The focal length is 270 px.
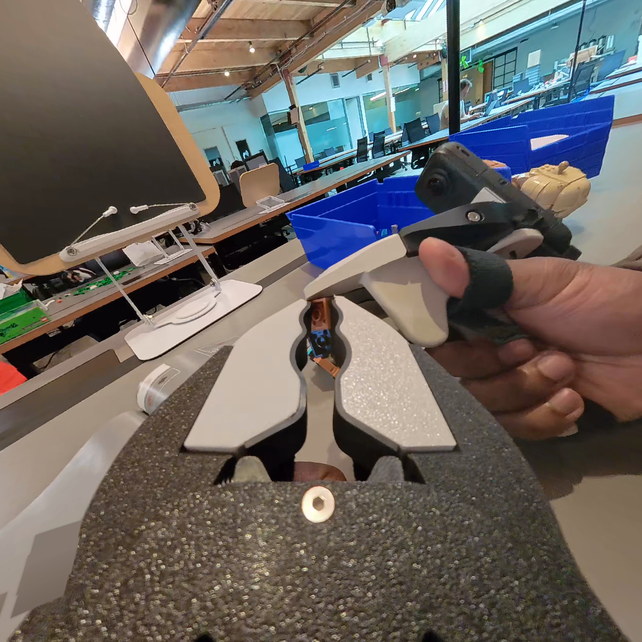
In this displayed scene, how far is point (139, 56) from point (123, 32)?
0.233 m

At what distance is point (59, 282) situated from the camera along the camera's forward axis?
7.857 feet

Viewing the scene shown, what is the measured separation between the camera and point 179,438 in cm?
6.5

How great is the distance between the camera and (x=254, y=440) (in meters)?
0.065

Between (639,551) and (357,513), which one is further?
(639,551)

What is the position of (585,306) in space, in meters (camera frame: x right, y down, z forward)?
(0.120, -0.007, 0.122)

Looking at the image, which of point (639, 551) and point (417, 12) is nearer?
point (639, 551)

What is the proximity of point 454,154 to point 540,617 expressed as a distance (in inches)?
9.22

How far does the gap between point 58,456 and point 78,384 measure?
0.492 ft

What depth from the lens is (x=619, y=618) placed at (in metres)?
0.108

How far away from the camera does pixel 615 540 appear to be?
0.410ft

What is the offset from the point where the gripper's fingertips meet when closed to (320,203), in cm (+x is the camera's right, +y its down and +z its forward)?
(0.0, -22.1, 38.3)

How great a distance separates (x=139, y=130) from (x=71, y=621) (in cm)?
61.1

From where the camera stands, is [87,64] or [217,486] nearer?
[217,486]

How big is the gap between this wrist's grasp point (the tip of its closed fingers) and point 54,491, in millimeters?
285

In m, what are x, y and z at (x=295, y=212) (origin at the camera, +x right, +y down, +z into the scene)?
(-0.049, -0.208, 0.515)

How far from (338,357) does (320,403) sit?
148 millimetres

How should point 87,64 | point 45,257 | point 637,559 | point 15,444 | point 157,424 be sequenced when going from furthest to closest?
point 87,64 > point 45,257 > point 15,444 > point 637,559 > point 157,424

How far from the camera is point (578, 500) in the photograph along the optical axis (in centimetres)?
14.0

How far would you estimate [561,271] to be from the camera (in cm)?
12.5

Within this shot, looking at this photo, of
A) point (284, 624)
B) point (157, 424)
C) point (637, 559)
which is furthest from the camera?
point (637, 559)

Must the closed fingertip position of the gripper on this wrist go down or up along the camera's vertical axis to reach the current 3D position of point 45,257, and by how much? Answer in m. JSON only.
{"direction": "up", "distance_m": 0.081}

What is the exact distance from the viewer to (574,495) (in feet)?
0.466

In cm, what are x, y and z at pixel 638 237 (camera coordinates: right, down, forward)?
(37.3, -9.8, 31.7)

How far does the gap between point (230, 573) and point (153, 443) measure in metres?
0.036

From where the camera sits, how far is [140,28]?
3.176 meters

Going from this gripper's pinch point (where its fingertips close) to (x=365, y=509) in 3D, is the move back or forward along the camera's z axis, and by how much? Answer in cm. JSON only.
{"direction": "back", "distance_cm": 9.5}
